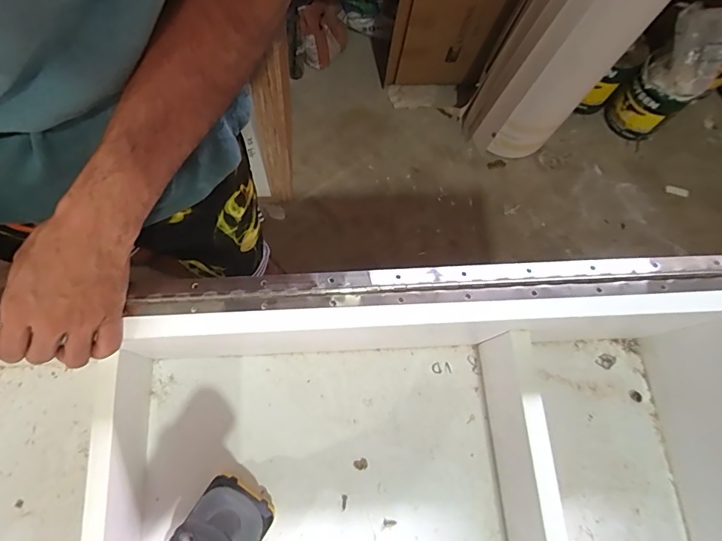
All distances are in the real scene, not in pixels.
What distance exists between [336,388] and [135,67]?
0.398 metres

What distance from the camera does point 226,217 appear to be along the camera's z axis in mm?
541

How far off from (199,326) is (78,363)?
10.7cm

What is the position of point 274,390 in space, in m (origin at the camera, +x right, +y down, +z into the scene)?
(-0.107, 0.147, 0.541)

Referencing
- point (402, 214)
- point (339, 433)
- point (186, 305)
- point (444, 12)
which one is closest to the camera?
point (186, 305)

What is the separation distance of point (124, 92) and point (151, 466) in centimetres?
40.6

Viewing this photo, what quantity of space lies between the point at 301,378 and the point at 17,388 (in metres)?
0.336

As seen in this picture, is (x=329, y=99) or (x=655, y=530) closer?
(x=655, y=530)

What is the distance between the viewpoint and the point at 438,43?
46.28 inches

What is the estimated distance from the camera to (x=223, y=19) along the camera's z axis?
0.274m

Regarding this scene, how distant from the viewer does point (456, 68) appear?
125.6cm

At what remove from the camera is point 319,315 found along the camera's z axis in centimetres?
41.5

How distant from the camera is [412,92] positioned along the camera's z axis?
131.6cm

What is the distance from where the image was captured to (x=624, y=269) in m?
0.468

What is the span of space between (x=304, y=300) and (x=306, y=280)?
0.020 m

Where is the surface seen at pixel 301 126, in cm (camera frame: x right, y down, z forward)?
(-17.4, -41.7, 129.2)

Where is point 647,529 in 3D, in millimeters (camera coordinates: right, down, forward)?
(321, 293, 538)

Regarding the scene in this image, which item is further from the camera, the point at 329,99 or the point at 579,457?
the point at 329,99

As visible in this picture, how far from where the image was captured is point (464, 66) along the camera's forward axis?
125.3cm

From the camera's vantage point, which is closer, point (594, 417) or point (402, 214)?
point (594, 417)

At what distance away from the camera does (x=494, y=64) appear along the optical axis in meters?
1.141

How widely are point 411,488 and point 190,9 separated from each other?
50.9cm

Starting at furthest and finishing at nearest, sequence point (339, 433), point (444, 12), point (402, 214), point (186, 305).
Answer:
1. point (402, 214)
2. point (444, 12)
3. point (339, 433)
4. point (186, 305)
